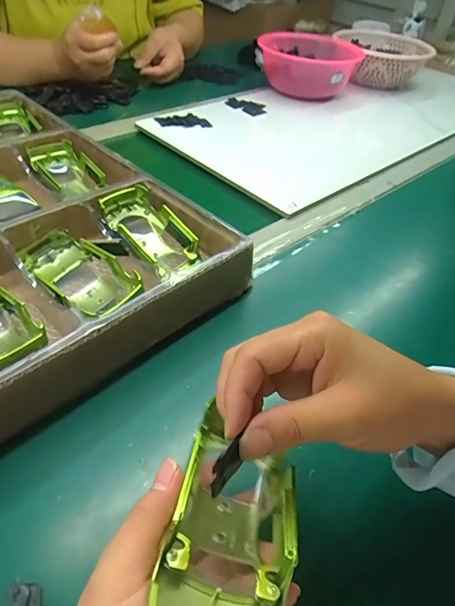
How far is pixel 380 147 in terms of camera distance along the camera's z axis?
3.073 feet

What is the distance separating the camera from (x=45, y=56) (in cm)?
68.4

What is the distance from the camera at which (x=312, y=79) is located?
721 mm

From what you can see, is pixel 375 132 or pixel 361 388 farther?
pixel 375 132

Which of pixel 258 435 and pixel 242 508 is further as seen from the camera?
pixel 242 508

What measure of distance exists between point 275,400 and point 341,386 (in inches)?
2.35

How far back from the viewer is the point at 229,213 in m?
0.568

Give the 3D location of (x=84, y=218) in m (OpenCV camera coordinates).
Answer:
(-0.135, -0.080, 0.395)

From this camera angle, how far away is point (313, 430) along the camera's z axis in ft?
0.601

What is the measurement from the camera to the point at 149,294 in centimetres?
31.8

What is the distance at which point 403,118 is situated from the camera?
864mm

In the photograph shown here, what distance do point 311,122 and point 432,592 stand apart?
2.568ft

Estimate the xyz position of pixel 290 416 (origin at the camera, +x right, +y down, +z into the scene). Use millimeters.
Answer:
(28, 51, 187)

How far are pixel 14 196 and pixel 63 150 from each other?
0.108m

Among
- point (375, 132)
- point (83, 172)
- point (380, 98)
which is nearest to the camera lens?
point (83, 172)

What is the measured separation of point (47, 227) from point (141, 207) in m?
0.094

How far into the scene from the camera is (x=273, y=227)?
19.05 inches

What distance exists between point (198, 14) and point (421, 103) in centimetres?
50.7

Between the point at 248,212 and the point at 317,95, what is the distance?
1.199 ft

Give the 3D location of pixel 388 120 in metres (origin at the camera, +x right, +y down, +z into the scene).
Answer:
(0.335, -0.380, 0.872)

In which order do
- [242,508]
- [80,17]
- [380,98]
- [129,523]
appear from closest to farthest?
1. [129,523]
2. [242,508]
3. [80,17]
4. [380,98]

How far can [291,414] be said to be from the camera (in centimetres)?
18.7

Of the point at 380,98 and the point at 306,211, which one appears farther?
the point at 380,98
